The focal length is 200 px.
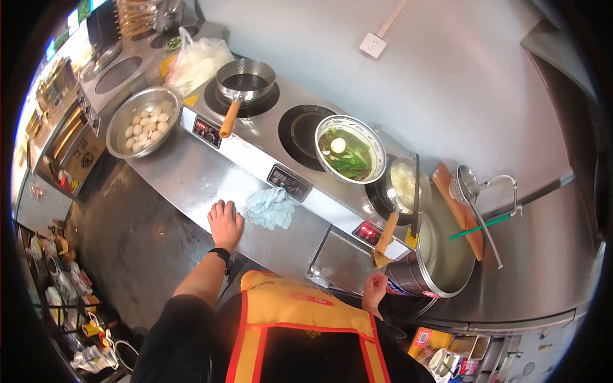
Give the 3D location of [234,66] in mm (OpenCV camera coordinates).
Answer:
(-261, -428, 528)

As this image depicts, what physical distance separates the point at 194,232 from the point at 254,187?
0.89 m

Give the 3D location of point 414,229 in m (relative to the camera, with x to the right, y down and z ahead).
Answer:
(0.323, 0.115, 0.547)

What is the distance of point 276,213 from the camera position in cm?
63.0

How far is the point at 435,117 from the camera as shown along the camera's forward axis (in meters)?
0.85

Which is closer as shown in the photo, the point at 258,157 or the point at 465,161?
the point at 258,157

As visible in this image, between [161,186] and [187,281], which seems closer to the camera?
[187,281]

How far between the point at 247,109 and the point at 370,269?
2.519 ft

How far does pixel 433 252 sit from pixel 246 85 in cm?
152.4

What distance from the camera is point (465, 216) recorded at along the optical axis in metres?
0.91

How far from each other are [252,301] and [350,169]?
1.425 feet

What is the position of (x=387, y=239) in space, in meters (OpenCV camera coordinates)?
(0.205, 0.128, 0.493)

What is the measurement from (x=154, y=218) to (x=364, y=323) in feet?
5.14

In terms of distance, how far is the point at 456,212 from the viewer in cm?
88.6

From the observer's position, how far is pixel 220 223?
53.6cm

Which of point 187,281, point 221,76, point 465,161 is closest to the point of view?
point 187,281

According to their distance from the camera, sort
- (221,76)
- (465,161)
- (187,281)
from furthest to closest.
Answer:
(465,161)
(221,76)
(187,281)

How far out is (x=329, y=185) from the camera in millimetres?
635

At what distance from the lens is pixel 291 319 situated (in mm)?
235

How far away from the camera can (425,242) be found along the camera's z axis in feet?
3.78

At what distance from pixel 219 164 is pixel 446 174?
1112 millimetres

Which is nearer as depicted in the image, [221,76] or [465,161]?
[221,76]

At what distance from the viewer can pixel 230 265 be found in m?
0.47
